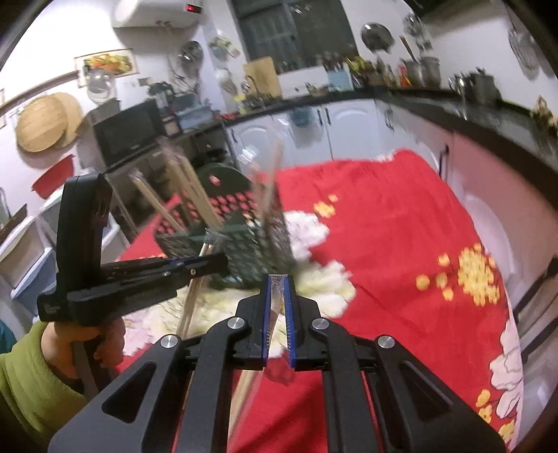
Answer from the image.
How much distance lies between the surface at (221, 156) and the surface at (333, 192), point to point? 59.7 inches.
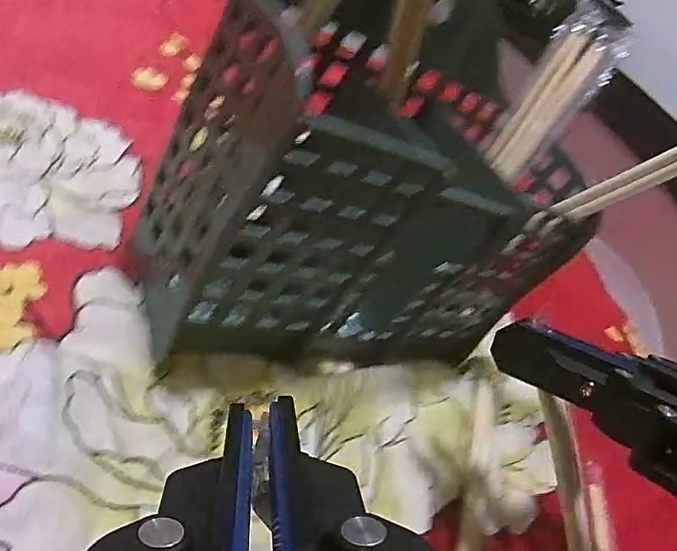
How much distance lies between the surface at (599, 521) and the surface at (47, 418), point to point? 11.3 inches.
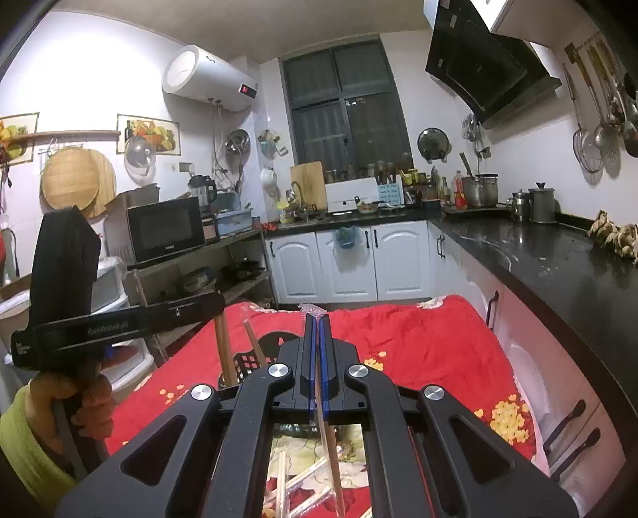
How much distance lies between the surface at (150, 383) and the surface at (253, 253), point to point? 63.0 inches.
